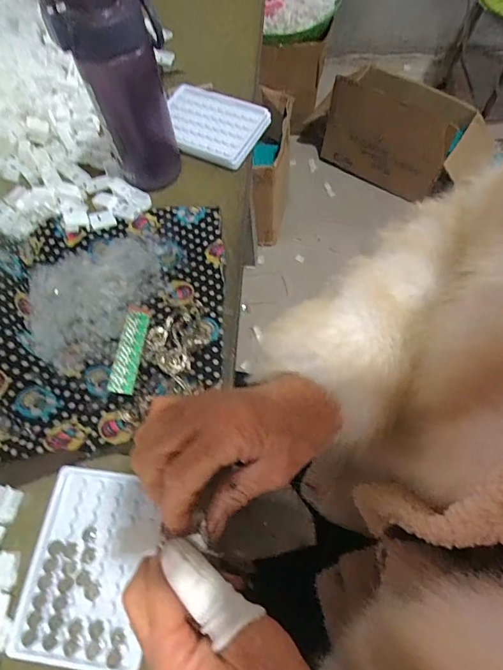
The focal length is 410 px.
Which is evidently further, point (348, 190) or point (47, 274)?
point (348, 190)

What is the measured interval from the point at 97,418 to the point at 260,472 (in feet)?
0.64

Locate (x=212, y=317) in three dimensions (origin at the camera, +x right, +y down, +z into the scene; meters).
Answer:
(-0.039, -0.018, 0.409)

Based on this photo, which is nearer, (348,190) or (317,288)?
(317,288)

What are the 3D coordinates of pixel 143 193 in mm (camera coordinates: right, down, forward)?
(-126, -165, 477)

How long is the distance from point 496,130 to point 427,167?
293mm

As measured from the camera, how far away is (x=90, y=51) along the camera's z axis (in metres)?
0.36

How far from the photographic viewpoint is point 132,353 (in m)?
0.39

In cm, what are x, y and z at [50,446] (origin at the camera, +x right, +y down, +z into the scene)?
(-17.1, 9.5, 34.9)

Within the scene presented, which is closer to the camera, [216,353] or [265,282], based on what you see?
[216,353]

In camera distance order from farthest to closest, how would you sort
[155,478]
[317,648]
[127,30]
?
[317,648], [127,30], [155,478]

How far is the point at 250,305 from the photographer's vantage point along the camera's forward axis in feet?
3.99

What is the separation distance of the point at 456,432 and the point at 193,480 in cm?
14.7

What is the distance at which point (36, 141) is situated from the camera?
51.6 cm

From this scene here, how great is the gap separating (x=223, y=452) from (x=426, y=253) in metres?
0.21

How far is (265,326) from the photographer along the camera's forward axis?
3.864 feet

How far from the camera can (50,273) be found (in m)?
0.43

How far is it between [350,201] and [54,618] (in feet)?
4.43

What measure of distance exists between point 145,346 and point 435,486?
0.895 ft

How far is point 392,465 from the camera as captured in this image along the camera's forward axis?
27.7 cm

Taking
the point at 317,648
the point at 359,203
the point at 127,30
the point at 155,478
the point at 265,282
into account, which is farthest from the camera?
the point at 359,203

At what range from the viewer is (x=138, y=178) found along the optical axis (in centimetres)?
47.9

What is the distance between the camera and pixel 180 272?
0.43 m
